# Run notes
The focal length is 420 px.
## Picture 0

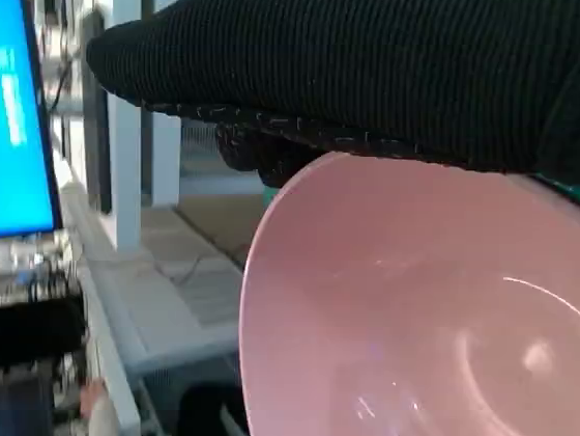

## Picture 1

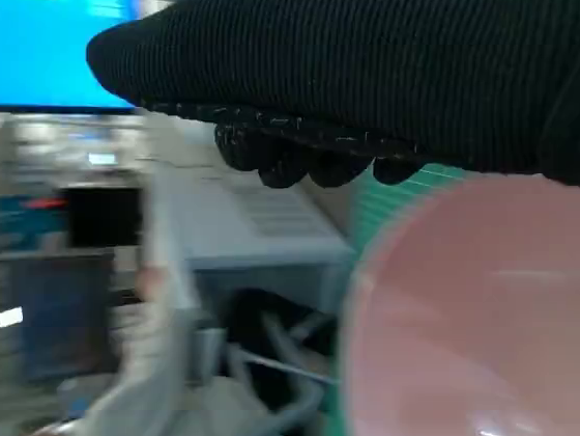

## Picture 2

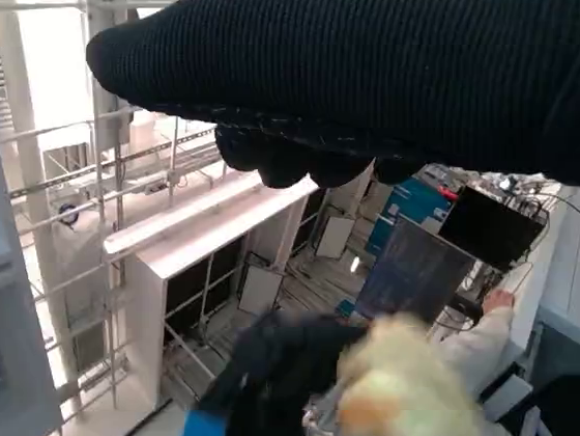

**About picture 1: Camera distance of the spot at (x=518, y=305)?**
0.156 m

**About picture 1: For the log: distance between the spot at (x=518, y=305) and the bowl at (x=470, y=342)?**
0.024 m

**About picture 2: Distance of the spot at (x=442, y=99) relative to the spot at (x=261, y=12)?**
0.030 m

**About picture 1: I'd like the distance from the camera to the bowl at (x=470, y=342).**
0.166 m

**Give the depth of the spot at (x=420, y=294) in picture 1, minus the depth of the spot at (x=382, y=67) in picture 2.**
0.108 m

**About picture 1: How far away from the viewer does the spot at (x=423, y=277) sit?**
0.165 m

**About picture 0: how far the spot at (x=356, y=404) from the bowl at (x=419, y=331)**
0.038 m

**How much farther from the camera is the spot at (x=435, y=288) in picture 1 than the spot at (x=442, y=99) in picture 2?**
0.108 m

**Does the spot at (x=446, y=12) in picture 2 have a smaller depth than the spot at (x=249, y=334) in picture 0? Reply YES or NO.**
YES

